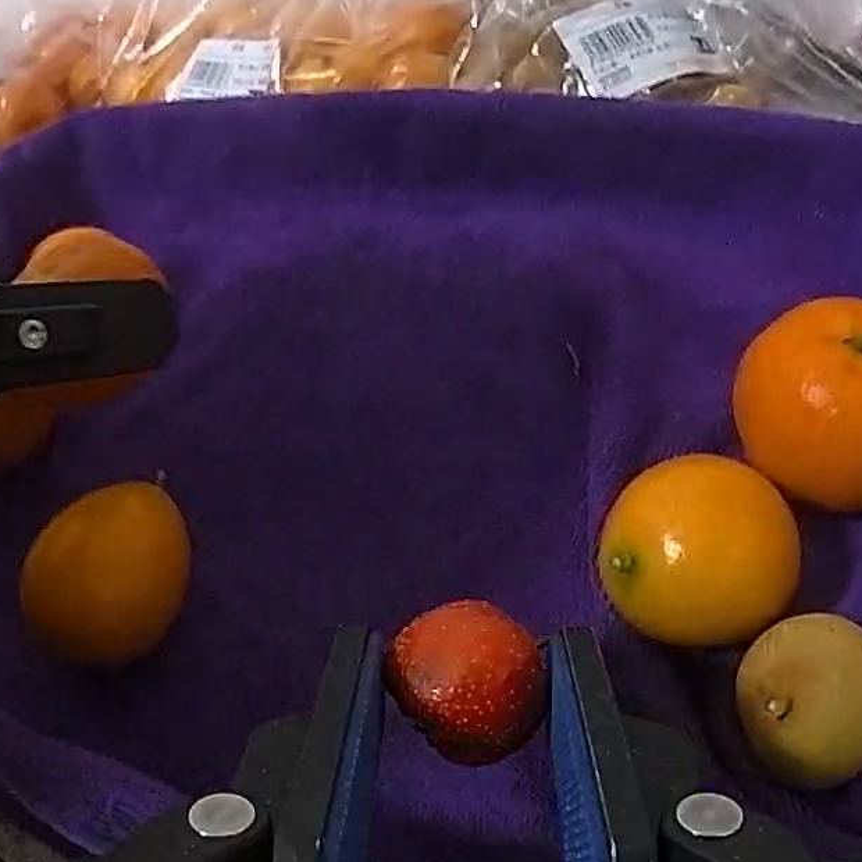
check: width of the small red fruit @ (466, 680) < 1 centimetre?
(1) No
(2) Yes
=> 1
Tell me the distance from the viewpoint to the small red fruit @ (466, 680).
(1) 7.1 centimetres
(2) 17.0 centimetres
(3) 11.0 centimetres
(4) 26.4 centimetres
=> 3
